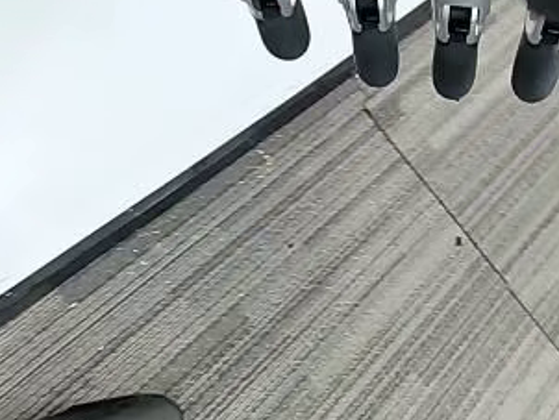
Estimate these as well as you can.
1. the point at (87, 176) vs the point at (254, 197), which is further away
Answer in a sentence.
Between the point at (87, 176) and the point at (254, 197), the more distant from the lens is the point at (254, 197).
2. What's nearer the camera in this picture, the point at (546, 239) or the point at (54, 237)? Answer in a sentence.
For the point at (546, 239) versus the point at (54, 237), closer to the camera is the point at (54, 237).
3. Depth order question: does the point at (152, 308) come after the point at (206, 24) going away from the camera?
yes
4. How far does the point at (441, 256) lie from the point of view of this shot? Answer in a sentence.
The depth of the point at (441, 256) is 27.6 inches.
